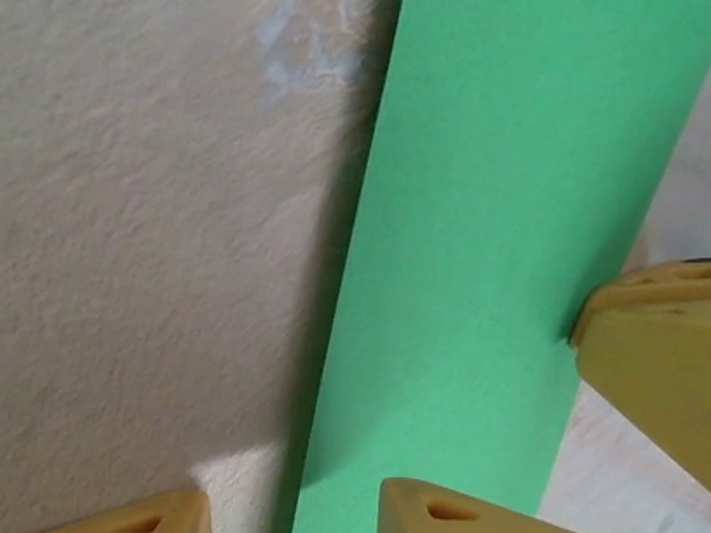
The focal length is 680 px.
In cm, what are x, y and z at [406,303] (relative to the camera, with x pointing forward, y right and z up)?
(10.5, 0.8, -0.6)

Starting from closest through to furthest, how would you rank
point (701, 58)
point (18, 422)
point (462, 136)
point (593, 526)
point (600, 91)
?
1. point (18, 422)
2. point (462, 136)
3. point (600, 91)
4. point (701, 58)
5. point (593, 526)

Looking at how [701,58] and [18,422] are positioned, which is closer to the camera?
[18,422]

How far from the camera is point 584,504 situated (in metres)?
0.223

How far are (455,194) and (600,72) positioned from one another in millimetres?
39

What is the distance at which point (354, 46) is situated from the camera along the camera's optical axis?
0.257 feet

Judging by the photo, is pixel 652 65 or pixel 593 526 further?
pixel 593 526

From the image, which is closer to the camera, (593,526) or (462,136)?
(462,136)

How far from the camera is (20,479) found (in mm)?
69

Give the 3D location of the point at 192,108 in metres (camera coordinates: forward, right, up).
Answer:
(0.066, -0.016, 0.016)

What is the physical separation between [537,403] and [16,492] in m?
0.118

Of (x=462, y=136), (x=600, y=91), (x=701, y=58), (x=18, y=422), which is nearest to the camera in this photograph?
(x=18, y=422)

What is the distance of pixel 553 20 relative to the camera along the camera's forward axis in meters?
0.104

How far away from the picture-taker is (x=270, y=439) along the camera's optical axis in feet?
0.317

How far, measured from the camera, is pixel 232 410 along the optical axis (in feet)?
0.289

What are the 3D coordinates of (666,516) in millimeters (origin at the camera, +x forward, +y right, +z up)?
(327, 141, -114)

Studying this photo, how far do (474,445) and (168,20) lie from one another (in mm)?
109

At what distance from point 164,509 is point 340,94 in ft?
0.177

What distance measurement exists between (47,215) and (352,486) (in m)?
0.074

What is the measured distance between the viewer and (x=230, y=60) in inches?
2.65

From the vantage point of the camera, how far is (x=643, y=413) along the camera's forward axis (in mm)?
138

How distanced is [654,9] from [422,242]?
64 mm

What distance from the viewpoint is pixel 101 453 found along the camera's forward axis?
2.97 inches
